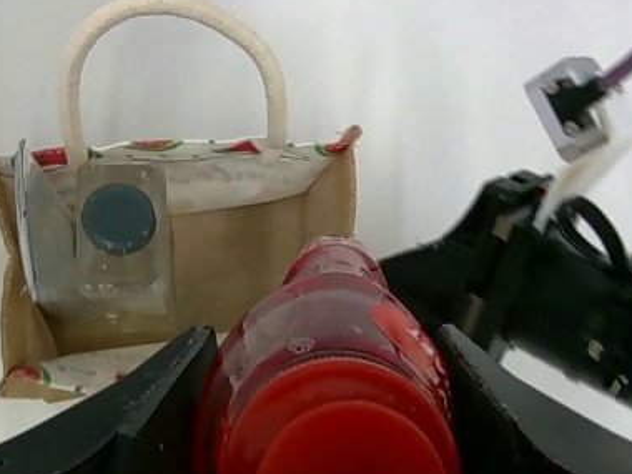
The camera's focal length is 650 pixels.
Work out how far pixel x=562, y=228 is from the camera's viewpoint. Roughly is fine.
~0.30 m
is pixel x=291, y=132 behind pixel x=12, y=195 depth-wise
yes
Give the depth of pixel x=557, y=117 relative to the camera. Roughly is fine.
~0.28 m
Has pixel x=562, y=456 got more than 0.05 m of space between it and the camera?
yes
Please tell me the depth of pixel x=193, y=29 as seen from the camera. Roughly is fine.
~0.56 m
